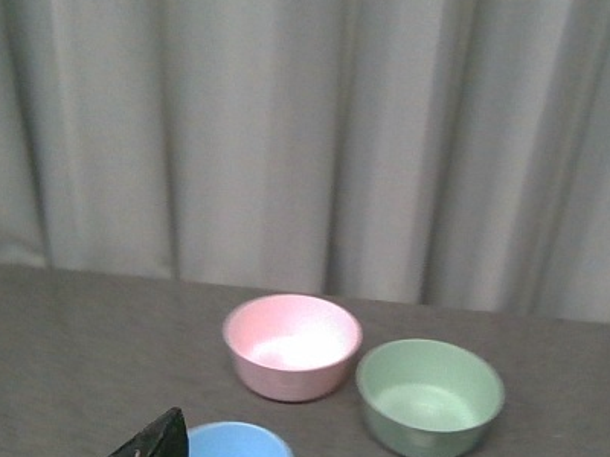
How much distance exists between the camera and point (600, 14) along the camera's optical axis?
1.863 feet

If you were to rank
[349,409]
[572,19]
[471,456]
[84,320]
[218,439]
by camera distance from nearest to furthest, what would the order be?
[218,439]
[471,456]
[349,409]
[572,19]
[84,320]

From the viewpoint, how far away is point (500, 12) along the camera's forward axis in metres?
0.58

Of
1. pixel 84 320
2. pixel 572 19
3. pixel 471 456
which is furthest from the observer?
pixel 84 320

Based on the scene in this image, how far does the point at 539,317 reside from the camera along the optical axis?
2.194 feet

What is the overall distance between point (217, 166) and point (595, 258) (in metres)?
0.43

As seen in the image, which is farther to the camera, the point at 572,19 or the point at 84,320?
the point at 84,320

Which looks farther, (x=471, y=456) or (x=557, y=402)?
(x=557, y=402)

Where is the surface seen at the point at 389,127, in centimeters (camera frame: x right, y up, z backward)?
(8.4, 10.0, -60.7)

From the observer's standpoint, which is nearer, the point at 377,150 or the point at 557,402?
the point at 557,402

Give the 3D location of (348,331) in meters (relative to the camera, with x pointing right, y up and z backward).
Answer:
(0.040, -0.095, -0.555)

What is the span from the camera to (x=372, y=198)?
2.122 ft

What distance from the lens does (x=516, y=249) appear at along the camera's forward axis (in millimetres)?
653

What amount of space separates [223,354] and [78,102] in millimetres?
267

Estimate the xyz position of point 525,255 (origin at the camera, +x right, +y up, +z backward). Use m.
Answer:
(0.249, -0.030, -0.666)

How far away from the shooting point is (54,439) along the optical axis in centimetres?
46.4

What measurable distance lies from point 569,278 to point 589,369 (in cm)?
14.1

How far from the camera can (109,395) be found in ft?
1.69

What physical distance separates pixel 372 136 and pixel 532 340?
275mm

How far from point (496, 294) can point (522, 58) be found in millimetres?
256

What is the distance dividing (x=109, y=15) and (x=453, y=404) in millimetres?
448

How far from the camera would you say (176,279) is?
27.83 inches

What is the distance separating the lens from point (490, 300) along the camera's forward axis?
0.68 metres
